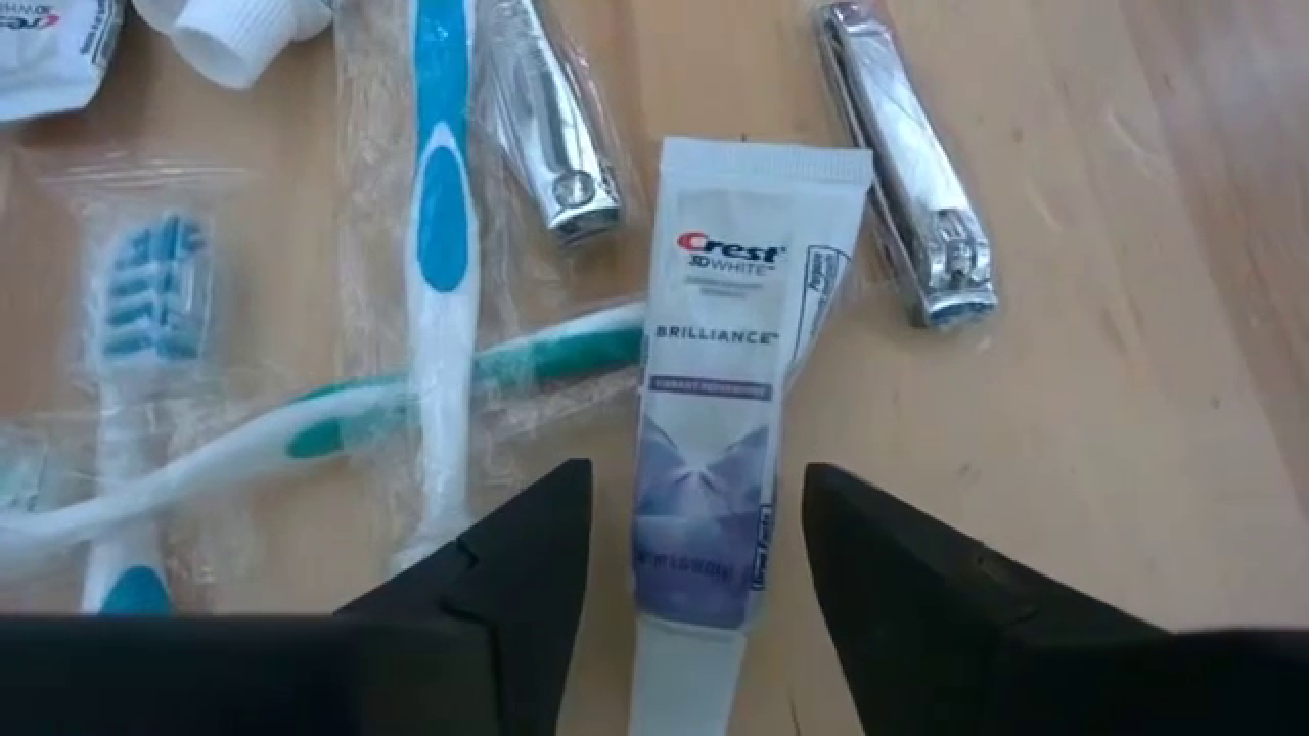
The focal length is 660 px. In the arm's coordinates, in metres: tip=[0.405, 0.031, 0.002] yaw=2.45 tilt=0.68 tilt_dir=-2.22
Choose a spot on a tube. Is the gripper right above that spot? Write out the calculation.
Tube: at (720, 411)
Where the gripper would land: (715, 485)
Error right in the picture ≈ 0.000 m
Error up in the picture ≈ 0.009 m
Picture right, in the arm's axes = (cos(yaw), sin(yaw)) = (cos(2.45), sin(2.45)) = (-0.770, 0.638)
Picture up, in the arm's axes = (-sin(yaw), cos(yaw)) = (-0.638, -0.770)
Move = error right * picture right + error up * picture up = 0.000 * (-0.770, 0.638) + 0.009 * (-0.638, -0.770) = (-0.006, -0.007) m
Target = tip + move = (0.405, 0.031) + (-0.006, -0.007) = (0.399, 0.024) m
Distance to move = sqrt((-0.006)^2 + (-0.007)^2) = 0.009 m
Lined up (within 0.02 m)? 0.009 < 0.02, so yes
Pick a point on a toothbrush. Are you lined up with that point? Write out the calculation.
Toothbrush: at (440, 225)
Where the gripper would land: (715, 485)
Error right in the picture ≈ -0.050 m
Error up in the picture ≈ 0.047 m
Picture right, in the arm's axes = (cos(yaw), sin(yaw)) = (cos(2.45), sin(2.45)) = (-0.770, 0.638)
Picture up, in the arm's axes = (-sin(yaw), cos(yaw)) = (-0.638, -0.770)
Move = error right * picture right + error up * picture up = -0.050 * (-0.770, 0.638) + 0.047 * (-0.638, -0.770) = (0.009, -0.068) m
Target = tip + move = (0.405, 0.031) + (0.009, -0.068) = (0.414, -0.037) m
Distance to move = sqrt(0.009^2 + (-0.068)^2) = 0.069 m
Lined up (within 0.02 m)? 0.069 >= 0.02, so no
